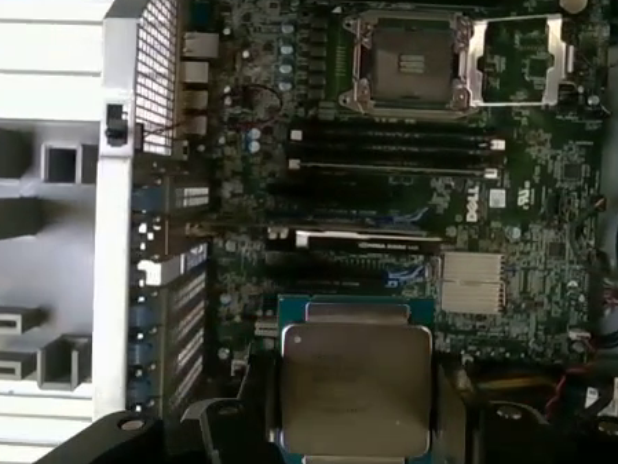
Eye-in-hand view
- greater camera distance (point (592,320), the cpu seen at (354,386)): point (592,320)
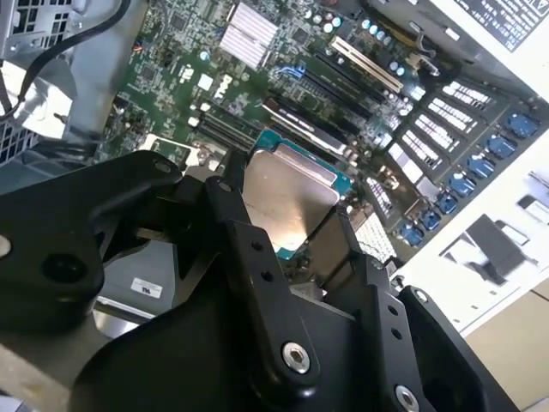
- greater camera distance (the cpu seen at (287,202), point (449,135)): point (449,135)
